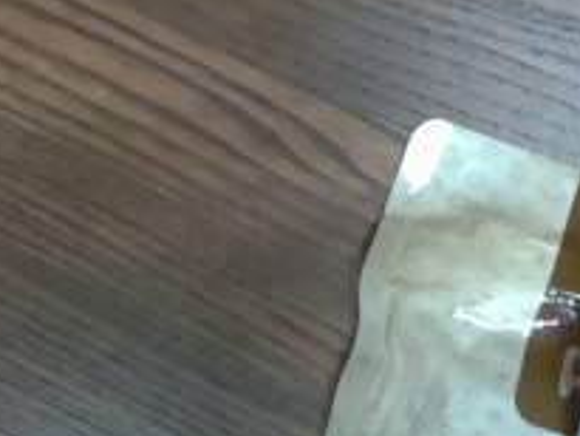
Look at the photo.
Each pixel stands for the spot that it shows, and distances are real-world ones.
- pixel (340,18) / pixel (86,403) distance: 123 mm
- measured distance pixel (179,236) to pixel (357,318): 51 mm
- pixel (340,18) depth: 235 mm
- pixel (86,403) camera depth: 250 mm
